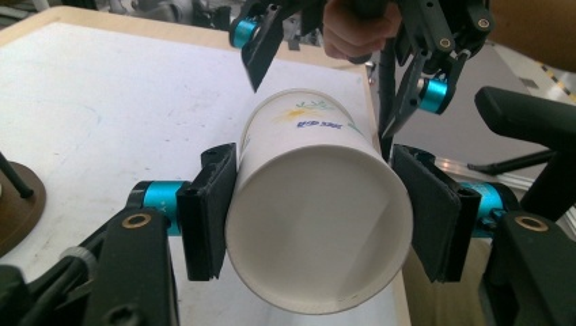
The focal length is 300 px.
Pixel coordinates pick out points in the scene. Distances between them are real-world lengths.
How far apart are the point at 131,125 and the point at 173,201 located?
280 mm

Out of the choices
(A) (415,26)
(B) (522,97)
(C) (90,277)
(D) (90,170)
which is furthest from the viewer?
(B) (522,97)

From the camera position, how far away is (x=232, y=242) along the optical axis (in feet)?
0.27

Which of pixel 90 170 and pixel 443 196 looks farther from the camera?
pixel 90 170

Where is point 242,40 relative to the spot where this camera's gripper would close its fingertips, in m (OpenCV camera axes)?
(-0.033, -0.072, 0.041)

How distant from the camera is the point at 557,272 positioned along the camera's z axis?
0.05m

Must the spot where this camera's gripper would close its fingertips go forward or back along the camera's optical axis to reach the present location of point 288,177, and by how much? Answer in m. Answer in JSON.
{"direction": "back", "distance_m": 0.034}

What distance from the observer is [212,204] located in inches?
3.05

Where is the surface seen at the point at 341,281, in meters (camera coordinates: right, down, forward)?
(0.016, 0.035, 0.087)

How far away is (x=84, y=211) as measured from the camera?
24.0cm

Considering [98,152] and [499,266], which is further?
[98,152]

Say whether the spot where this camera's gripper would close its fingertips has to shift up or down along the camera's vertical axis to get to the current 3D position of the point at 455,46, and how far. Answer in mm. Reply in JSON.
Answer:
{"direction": "up", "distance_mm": 67}

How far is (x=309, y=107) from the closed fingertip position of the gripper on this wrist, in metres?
0.03

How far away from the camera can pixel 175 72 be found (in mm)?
404

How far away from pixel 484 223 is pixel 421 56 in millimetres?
100

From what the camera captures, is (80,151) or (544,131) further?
(544,131)

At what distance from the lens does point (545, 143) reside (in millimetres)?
327

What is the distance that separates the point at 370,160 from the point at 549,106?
0.39m

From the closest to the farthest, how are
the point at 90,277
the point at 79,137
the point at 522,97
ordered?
the point at 90,277 < the point at 79,137 < the point at 522,97

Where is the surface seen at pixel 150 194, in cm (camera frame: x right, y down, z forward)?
(-3.8, 0.9, 8.2)

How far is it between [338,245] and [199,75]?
0.38m

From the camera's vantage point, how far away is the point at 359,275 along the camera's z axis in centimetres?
8.7

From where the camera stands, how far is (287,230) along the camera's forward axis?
0.08 m

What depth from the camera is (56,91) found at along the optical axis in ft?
1.13

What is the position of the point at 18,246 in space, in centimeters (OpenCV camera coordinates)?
(-19.7, 6.1, 21.4)

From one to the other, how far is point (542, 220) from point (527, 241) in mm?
11
